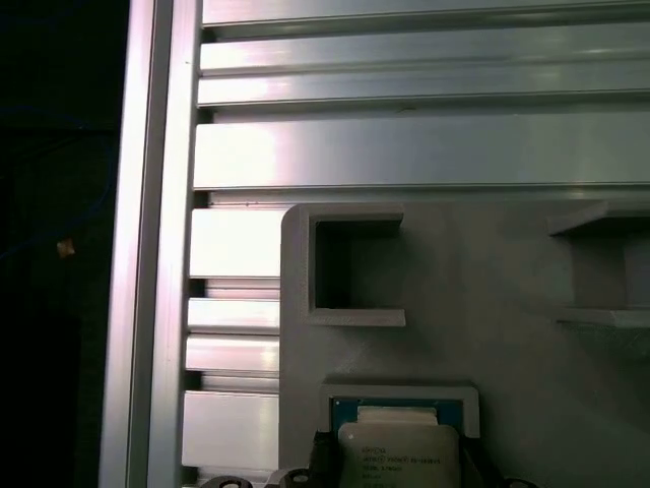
Input: Given pixel [84, 254] and pixel [526, 452], return the one closer to the camera.
Output: Pixel [526, 452].
Input: How far does pixel [325, 448] lie from the point of view of this shot?
Output: About 135 millimeters.
Input: Find the distance between pixel [109, 464] and the camera.
Output: About 167 millimeters.
Input: What's the distance between pixel [331, 173] and pixel [378, 272]?
Output: About 46 millimeters.
Input: Find the depth of pixel [163, 106].
Output: About 180 millimeters.
